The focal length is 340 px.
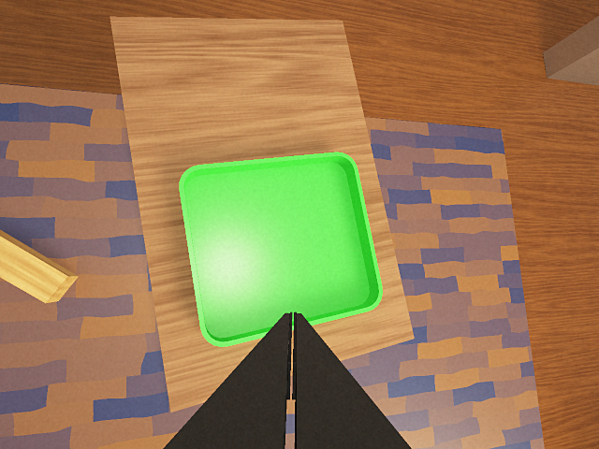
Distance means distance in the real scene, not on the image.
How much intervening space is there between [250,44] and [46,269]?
0.321 metres

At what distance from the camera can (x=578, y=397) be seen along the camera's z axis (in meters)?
1.247

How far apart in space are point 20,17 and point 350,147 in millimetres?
1074

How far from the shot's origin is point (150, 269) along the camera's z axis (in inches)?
13.43

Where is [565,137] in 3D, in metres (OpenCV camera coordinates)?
(1.115, -0.362, 1.428)

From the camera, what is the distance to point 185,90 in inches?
14.88

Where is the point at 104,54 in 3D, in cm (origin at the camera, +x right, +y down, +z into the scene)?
(-55.7, -48.5, 97.4)

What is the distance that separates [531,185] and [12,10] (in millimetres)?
1788

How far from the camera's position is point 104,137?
13.79 inches

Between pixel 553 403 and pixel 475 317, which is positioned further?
pixel 553 403

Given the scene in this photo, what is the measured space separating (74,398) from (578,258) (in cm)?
167.0

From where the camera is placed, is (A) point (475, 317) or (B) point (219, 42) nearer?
(B) point (219, 42)

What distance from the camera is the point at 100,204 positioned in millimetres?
340

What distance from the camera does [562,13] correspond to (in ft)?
5.053

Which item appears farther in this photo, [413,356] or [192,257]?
[413,356]

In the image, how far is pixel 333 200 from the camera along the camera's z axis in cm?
40.3

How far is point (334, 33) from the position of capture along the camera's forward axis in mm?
442

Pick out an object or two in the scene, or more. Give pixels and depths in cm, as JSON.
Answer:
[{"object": "tray", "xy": [277, 243], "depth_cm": 37.7}, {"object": "block", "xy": [33, 270], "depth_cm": 29.3}]
